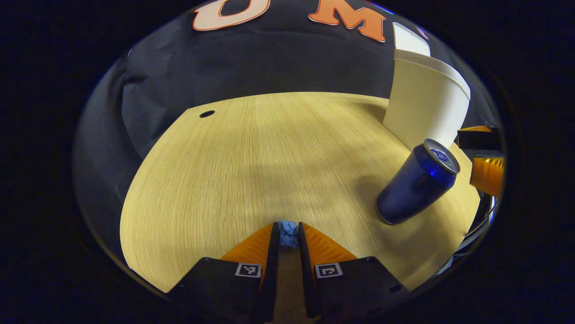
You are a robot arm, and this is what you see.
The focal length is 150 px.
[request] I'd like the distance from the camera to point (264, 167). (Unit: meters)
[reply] I'd say 0.182m.
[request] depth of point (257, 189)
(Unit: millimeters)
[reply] Roughly 158mm from the viewpoint.
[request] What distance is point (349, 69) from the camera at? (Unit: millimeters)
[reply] I'd say 368mm.
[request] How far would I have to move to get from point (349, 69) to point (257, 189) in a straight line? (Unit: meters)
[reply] ~0.532m
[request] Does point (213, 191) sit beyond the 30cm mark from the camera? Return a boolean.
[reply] false
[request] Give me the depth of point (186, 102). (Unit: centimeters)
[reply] It's roughly 34.8cm from the lens.
